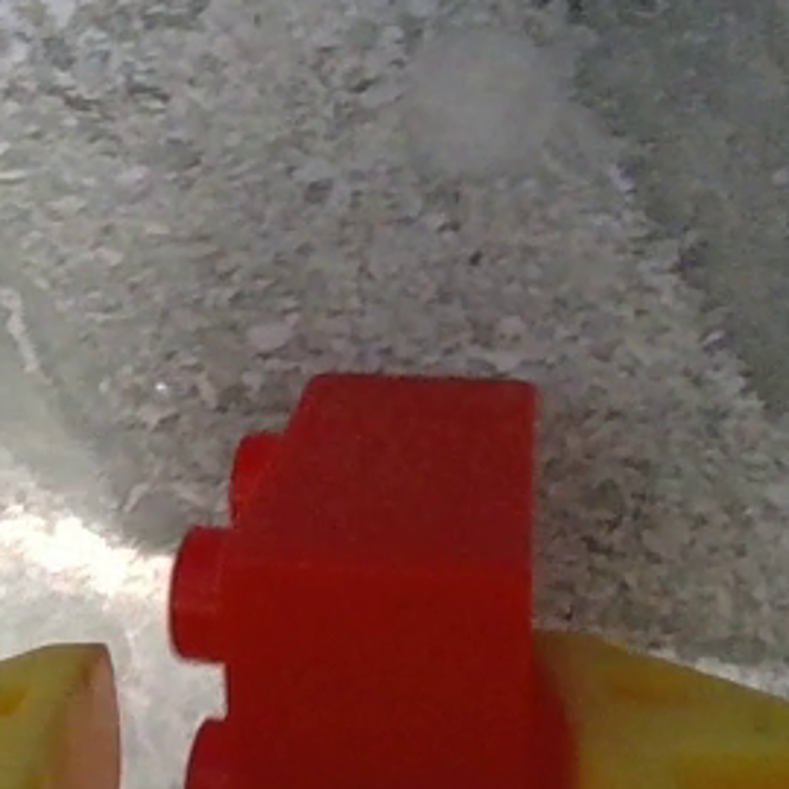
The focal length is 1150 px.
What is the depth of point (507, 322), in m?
0.095
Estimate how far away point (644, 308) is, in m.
0.092
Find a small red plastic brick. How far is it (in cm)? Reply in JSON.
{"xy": [360, 603], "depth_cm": 7.1}
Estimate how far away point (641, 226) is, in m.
0.090
